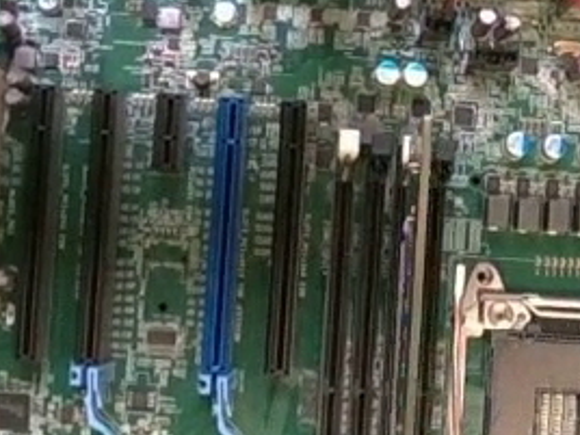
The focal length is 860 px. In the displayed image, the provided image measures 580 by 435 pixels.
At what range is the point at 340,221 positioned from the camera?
284mm

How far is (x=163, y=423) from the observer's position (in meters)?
0.281

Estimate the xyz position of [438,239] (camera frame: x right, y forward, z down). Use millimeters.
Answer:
(50, 283, 7)

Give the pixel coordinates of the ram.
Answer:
(412, 280)

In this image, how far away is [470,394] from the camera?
0.924 feet

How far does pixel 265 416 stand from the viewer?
282 millimetres

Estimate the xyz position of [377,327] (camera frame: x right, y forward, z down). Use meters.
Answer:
(0.029, 0.282, 0.037)

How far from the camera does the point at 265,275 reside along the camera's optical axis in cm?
28.5

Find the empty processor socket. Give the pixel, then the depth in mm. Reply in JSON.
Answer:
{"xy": [559, 412], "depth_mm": 281}

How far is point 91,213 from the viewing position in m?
0.278

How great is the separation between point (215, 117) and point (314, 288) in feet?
0.217

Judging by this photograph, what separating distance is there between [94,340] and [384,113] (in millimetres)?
122

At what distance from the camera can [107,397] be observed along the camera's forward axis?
0.279 m

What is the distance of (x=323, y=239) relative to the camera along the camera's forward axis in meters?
0.287

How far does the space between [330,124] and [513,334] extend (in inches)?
3.70

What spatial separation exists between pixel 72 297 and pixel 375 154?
0.110 metres
